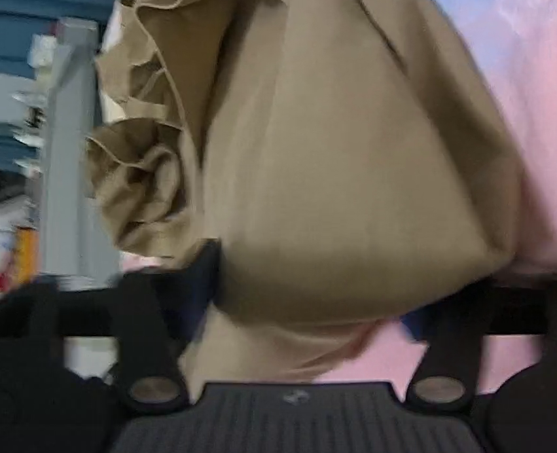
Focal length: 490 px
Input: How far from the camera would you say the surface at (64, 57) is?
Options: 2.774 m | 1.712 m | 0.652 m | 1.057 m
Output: 1.712 m
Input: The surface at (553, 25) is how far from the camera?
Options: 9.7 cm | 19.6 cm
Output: 9.7 cm
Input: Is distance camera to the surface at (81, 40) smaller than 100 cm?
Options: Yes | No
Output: No
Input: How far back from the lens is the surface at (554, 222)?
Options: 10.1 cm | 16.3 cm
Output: 10.1 cm
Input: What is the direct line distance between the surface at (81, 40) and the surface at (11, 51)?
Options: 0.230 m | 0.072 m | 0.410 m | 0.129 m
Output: 0.410 m
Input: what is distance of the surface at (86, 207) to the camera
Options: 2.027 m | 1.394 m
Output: 1.394 m
